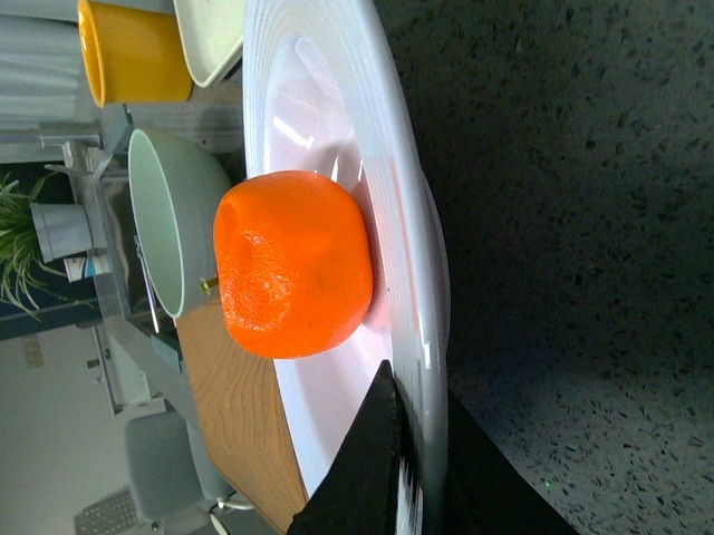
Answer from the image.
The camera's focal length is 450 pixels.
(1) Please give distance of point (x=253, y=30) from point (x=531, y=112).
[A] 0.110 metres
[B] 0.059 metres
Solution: [A] 0.110 metres
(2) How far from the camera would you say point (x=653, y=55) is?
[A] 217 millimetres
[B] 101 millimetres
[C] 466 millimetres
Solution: [B] 101 millimetres
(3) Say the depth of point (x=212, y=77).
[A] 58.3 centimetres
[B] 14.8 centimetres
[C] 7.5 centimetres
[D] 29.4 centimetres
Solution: [D] 29.4 centimetres
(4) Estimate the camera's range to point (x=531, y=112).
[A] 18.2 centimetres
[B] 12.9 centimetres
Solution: [B] 12.9 centimetres
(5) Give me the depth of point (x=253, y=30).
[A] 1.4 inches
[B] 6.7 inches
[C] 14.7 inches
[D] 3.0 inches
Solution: [B] 6.7 inches
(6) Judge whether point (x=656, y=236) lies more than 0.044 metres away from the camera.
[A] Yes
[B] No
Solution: [A] Yes
